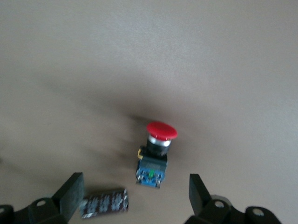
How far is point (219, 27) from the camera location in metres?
0.215

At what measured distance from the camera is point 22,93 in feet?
0.748

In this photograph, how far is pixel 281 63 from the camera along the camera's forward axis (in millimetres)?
226

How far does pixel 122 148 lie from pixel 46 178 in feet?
0.389

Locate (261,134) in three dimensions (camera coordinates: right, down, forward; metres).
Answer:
(0.153, 0.029, 0.246)

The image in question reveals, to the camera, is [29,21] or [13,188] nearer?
[29,21]

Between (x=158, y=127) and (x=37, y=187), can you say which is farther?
(x=37, y=187)

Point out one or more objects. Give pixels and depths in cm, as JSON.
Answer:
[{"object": "small dark cylinder", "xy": [105, 203], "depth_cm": 24.2}]

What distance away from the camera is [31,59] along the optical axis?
0.219 meters

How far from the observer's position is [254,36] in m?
0.218

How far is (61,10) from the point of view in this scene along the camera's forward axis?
20.8 cm

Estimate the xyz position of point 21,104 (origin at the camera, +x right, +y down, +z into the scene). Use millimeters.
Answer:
(-166, -10, 231)

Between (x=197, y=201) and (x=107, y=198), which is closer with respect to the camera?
(x=197, y=201)

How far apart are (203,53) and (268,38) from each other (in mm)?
80

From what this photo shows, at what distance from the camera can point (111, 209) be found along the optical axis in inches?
9.45

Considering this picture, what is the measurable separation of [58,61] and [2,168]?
172mm

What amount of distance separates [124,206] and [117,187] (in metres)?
0.028

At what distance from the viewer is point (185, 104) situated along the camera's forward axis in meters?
0.235
